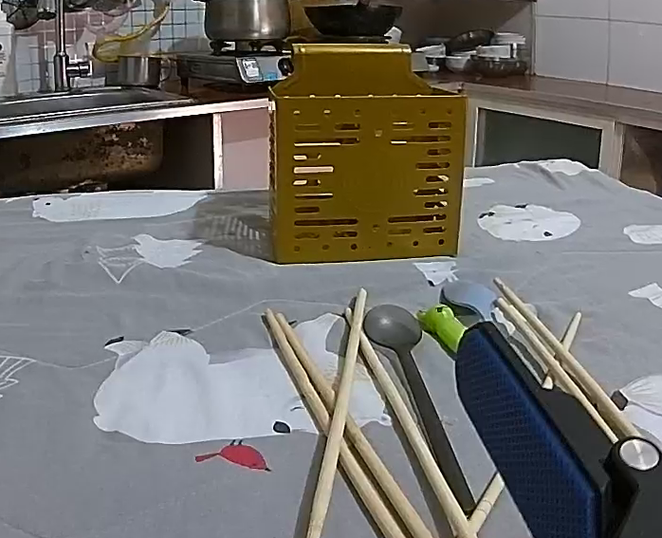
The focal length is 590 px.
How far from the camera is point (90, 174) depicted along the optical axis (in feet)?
3.915

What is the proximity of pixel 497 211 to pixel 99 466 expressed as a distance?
1.480ft

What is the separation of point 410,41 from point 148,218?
210.3cm

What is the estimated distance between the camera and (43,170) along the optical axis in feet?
3.689

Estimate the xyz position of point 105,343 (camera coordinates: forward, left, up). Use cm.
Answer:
(32.9, 13.1, -4.8)

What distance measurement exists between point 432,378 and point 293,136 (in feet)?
0.676

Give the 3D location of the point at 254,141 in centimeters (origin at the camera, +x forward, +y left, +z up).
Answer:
(140.5, 18.5, 31.1)

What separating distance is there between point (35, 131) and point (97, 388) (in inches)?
35.38

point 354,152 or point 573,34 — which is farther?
point 573,34

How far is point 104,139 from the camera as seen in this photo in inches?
46.52

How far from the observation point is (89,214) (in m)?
0.522

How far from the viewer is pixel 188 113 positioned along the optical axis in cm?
119.8

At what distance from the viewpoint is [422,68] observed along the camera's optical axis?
1.745 meters

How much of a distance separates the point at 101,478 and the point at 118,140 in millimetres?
1115

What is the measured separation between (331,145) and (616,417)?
0.903 feet

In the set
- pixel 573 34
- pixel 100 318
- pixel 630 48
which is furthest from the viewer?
pixel 573 34

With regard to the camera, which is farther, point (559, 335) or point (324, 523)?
point (559, 335)

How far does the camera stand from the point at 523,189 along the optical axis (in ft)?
2.114

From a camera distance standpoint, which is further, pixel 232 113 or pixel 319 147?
pixel 232 113

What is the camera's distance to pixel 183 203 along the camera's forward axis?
56.2cm

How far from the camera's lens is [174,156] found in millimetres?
1382

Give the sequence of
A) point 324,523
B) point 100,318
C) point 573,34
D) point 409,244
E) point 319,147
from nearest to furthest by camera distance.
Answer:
1. point 324,523
2. point 100,318
3. point 319,147
4. point 409,244
5. point 573,34

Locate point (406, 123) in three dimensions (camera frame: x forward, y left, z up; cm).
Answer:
(43.4, -5.9, 10.8)
